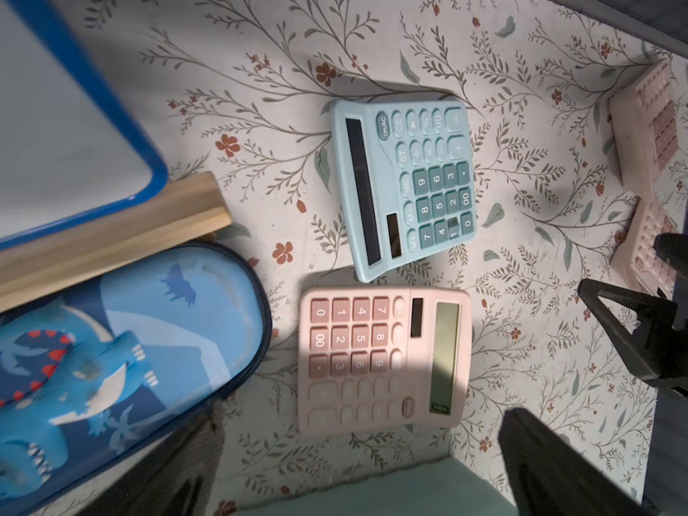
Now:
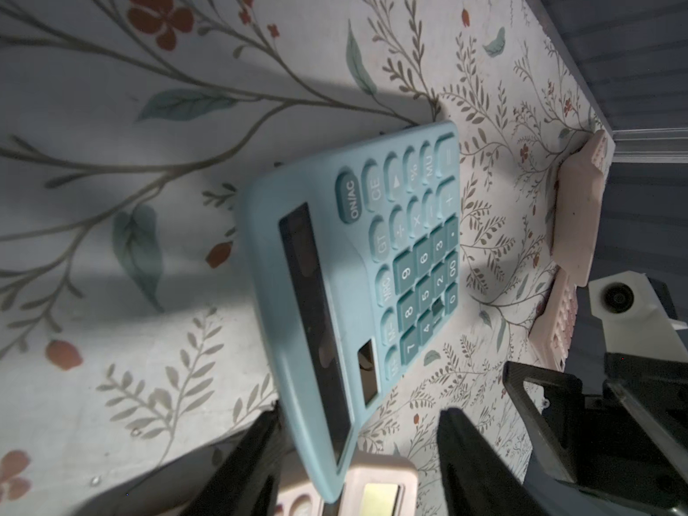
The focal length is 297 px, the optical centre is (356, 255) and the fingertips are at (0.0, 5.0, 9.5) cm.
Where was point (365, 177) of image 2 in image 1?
[392, 117]
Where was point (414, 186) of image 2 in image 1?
[427, 131]
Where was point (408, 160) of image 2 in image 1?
[422, 115]
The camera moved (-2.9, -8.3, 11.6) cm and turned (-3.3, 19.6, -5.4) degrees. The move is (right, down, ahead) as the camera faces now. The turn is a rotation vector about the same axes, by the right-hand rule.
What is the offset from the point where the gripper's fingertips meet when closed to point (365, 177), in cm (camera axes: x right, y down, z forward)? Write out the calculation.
Match in image 1: (392, 117)
Lens distortion: small, but non-square pixels can throw off triangulation
Depth ≈ 10.0 cm
Right of the camera = (x - centre x) · depth / focal length = (365 - 356) · 10.0 / 297 = 0.3 cm
Down from the camera = (y - centre y) · depth / focal length = (177 - 255) · 10.0 / 297 = -2.6 cm
Offset = (right, down, depth) - fingertips = (0.3, -2.6, 10.0) - (0.0, 5.0, 9.5) = (0.3, -7.6, 0.5) cm
Is that point where the fingertips would close? no
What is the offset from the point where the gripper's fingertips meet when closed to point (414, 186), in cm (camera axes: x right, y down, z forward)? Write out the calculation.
Match in image 1: (427, 131)
Lens distortion: small, but non-square pixels can throw off triangulation
Depth ≈ 12.4 cm
Right of the camera ≈ 2.4 cm
Down from the camera ≈ -2.7 cm
Offset = (right, down, depth) - fingertips = (2.4, -2.7, 12.4) - (0.0, 5.0, 9.5) = (2.4, -7.7, 2.9) cm
Is that point where the fingertips would close? no
